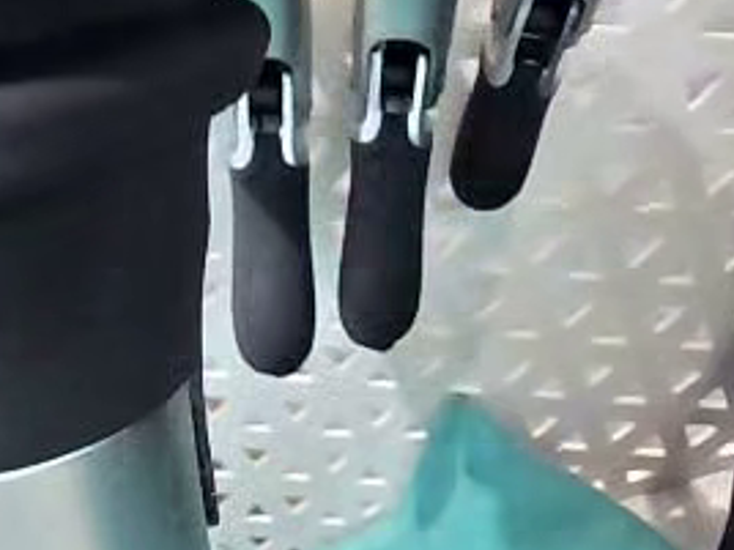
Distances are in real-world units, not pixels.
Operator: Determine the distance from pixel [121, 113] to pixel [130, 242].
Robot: 1.0 cm
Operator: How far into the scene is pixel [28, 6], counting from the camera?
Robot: 4.6 cm
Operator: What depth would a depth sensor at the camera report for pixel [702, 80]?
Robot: 14.5 cm
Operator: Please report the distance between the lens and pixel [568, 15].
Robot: 11.2 cm
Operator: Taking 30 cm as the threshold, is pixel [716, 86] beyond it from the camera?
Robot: No
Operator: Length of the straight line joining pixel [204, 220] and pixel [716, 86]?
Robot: 11.3 cm
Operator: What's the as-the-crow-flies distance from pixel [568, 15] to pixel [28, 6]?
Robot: 8.2 cm
